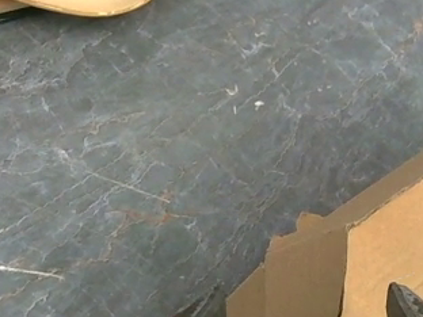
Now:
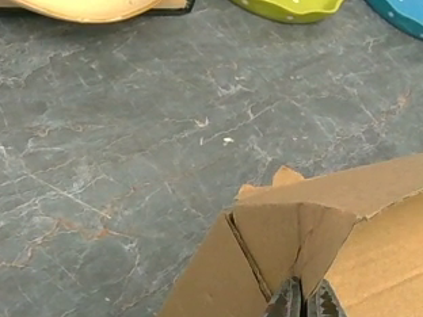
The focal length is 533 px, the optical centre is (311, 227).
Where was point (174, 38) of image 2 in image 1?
[191, 3]
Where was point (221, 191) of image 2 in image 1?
[261, 158]
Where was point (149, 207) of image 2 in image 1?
[201, 185]
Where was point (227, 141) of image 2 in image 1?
[258, 105]
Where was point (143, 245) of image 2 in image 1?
[202, 223]
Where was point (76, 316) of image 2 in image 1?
[160, 296]
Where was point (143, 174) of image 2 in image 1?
[189, 153]
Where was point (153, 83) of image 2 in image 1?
[181, 57]
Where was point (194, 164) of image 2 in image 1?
[232, 135]
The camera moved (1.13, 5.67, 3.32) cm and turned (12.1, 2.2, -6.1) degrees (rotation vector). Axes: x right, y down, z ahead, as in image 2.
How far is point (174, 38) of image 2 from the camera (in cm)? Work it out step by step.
In image 1: (191, 3)
Lens distortion: small
Without the rotation = (191, 3) rotated by (-12.1, -2.2, 6.1) degrees = (195, 113)
Parallax in y = 113 - 38 = 75 px
Pixels from centre = 113 - 227 = -114 px
Depth = (focal length * move down - pixels from centre * move ahead) / parallax = (533 * 5.67 - (-114) * 3.32) / 75 = (3022.11 - (-378.48)) / 75 = 3400.59 / 75 = 45.3 cm
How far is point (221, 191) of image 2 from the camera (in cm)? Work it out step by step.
In image 1: (261, 158)
Lens distortion: small
Without the rotation = (261, 158) rotated by (-12.1, -2.2, 6.1) degrees = (242, 265)
Parallax in y = 265 - 191 = 74 px
Pixels from centre = 265 - 227 = 38 px
Depth = (focal length * move down - pixels from centre * move ahead) / parallax = (533 * 5.67 - 38 * 3.32) / 74 = (3022.11 - 126.16) / 74 = 2895.95 / 74 = 39.1 cm
